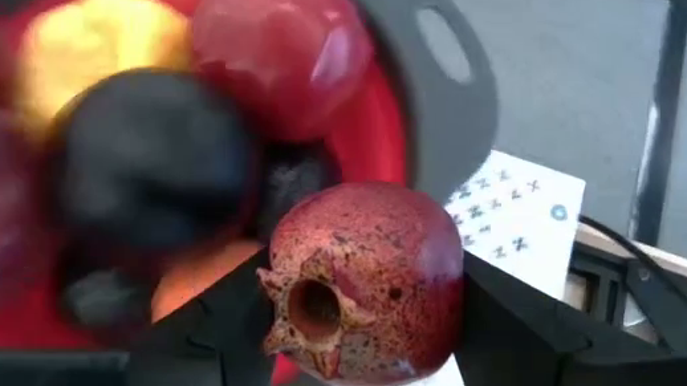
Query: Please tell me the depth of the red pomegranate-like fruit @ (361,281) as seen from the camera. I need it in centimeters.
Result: In camera coordinates, the red pomegranate-like fruit @ (361,281) has a depth of 7.9 centimeters.
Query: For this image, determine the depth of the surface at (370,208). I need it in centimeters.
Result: Along the camera's viewing axis, the surface at (370,208) is 8.7 centimeters out.
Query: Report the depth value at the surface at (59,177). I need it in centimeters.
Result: The surface at (59,177) appears at a camera distance of 11.6 centimeters.
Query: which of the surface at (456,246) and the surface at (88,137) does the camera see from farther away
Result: Of the surface at (456,246) and the surface at (88,137), the camera is farther from the surface at (88,137).
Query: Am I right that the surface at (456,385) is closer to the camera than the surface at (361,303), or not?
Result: Nope.
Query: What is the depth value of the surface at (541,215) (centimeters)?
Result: The estimated depth of the surface at (541,215) from the camera is 22.2 centimeters.
